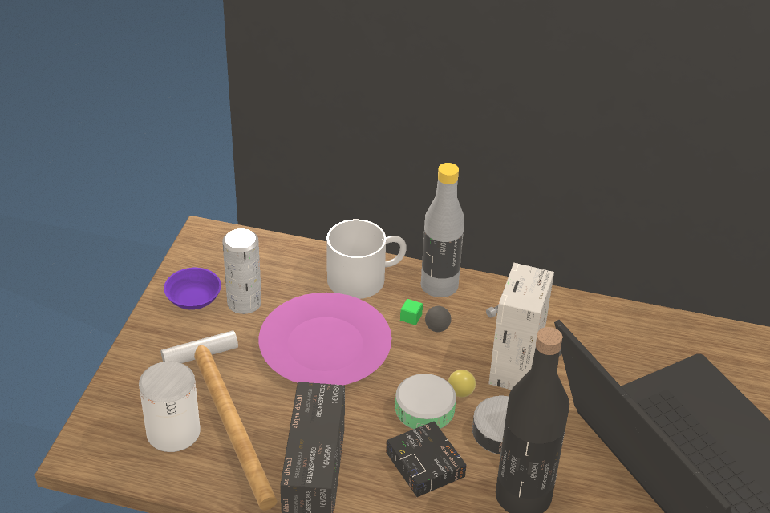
Estimate the true distance between pixel (180, 436) and the bowl at (192, 288). Give it in feet.
1.1
Which is the more faraway one, the bottle at (533, 431) or the bowl at (192, 288)?
bowl
Of pixel (644, 163) and the ball at (462, 382), is the latter farther from the camera? Return a boolean.
false
Distance of the box at (314, 449) from camera < 4 ft? Return a boolean.
false
